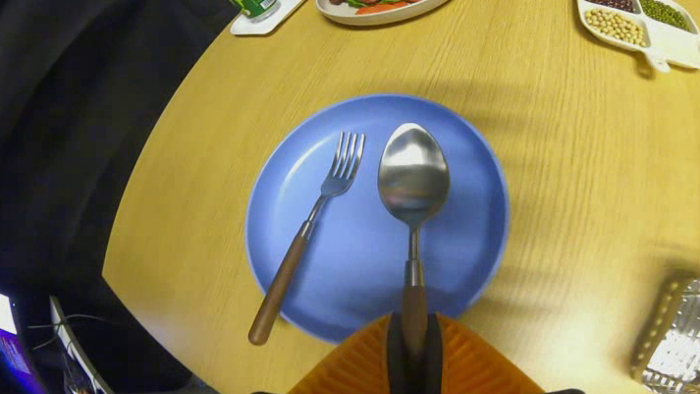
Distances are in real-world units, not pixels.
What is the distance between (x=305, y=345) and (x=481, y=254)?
0.159 m

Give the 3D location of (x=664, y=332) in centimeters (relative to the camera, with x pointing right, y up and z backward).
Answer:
(19.2, -10.5, -11.1)

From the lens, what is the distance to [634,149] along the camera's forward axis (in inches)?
6.75

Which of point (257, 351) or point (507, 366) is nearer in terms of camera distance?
point (507, 366)

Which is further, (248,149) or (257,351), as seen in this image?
(248,149)

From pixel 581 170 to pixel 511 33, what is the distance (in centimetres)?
17.9

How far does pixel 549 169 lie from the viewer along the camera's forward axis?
0.198 meters

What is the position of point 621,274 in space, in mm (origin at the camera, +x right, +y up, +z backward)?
(178, -63, -153)

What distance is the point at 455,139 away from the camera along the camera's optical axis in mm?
223

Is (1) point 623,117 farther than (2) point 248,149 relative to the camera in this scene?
No

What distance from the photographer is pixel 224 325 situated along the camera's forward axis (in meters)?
0.272

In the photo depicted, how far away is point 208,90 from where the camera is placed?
0.416m

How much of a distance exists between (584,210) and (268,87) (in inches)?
13.85

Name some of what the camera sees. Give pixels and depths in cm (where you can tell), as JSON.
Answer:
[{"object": "spoon", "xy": [413, 181]}, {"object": "fork", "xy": [307, 230], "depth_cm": 23.6}, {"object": "blue plate", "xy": [459, 240], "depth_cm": 20.3}]

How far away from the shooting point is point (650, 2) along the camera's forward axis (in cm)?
17.9

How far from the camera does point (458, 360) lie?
0.312ft

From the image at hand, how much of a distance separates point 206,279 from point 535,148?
1.080ft

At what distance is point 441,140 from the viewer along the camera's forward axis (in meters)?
0.232
